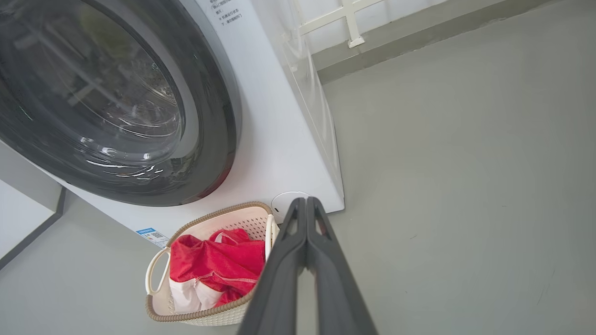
the surface at (174, 126) z distance from camera: 40.1 cm
foreground pick, the low grey kerb near (422, 31) vs the surface at (312, 41): The low grey kerb near (422, 31)
the surface at (503, 326) camera range: 28.8 cm
real distance the surface at (456, 49) to the low grey kerb near (422, 31): 14.5 cm
depth at the surface at (264, 194): 49.1 cm
